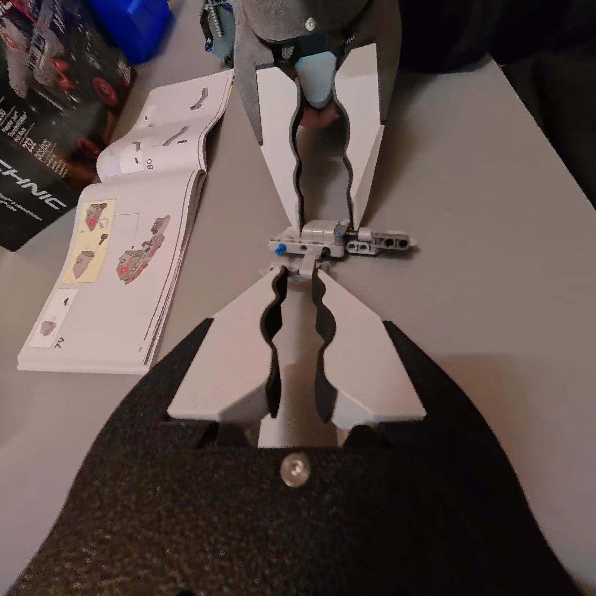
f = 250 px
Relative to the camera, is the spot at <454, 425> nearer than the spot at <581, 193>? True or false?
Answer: true
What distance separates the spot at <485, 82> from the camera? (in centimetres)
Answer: 22.4 centimetres
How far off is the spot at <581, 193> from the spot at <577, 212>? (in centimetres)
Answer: 1.7 centimetres
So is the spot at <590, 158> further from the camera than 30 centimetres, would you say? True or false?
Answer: false
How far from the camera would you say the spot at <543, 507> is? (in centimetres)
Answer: 11.0 centimetres
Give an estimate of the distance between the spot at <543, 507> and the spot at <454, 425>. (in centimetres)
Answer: 10.4 centimetres
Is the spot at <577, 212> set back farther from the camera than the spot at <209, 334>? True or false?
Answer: true
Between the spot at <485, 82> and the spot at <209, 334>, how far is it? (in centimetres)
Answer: 31.7 centimetres
